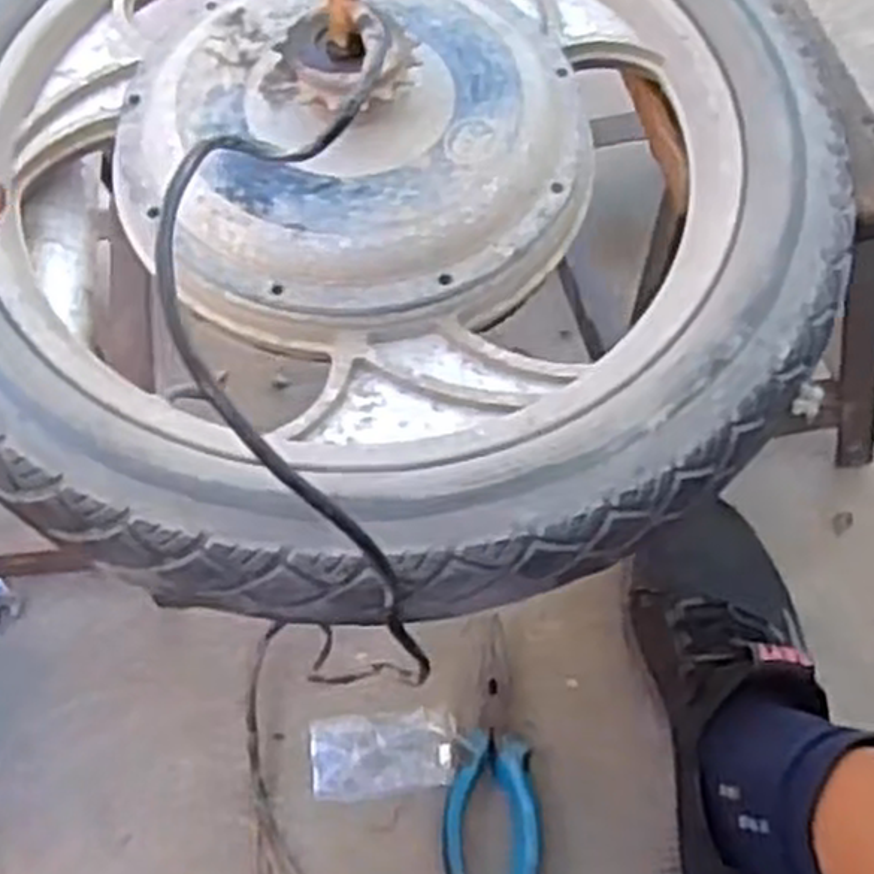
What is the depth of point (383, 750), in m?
0.690
